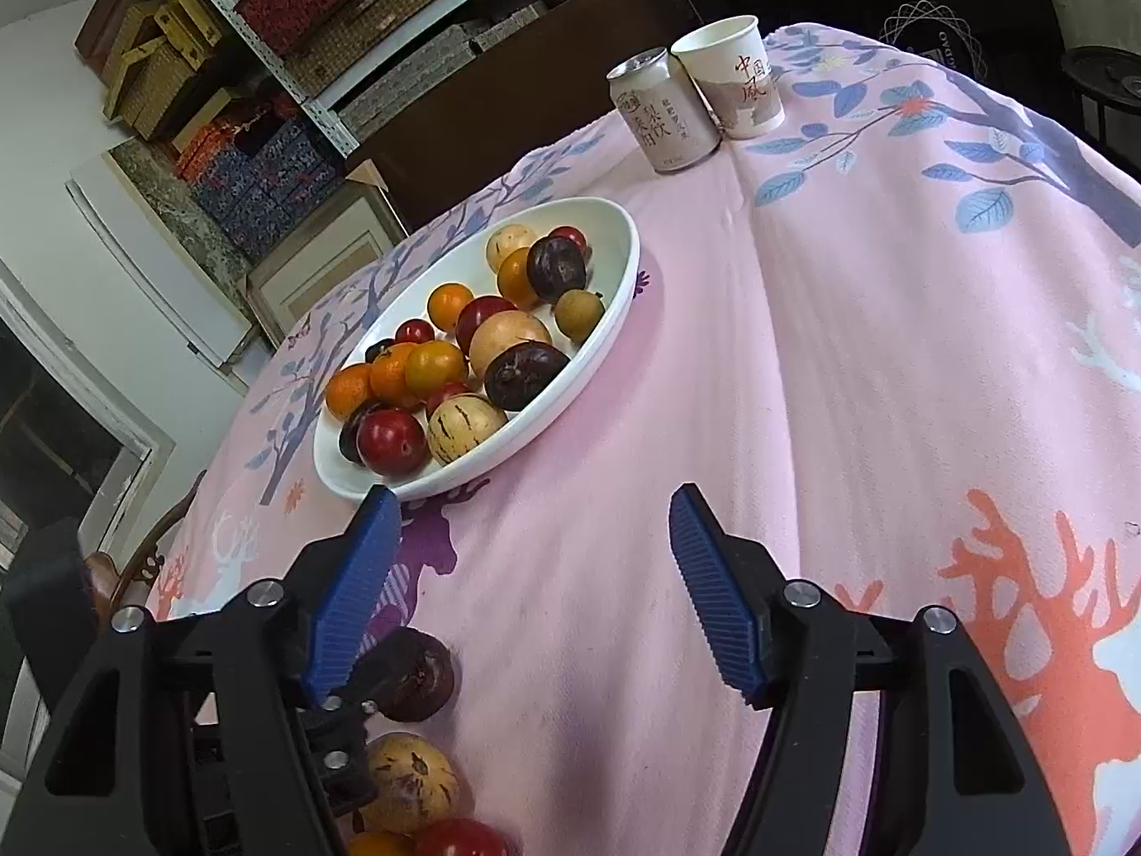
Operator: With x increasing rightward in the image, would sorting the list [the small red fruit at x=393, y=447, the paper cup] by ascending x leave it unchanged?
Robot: yes
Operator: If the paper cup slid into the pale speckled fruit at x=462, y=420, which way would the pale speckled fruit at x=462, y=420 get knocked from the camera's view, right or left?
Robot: left
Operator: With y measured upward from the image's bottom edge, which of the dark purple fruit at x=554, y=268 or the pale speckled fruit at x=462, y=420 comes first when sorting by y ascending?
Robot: the pale speckled fruit
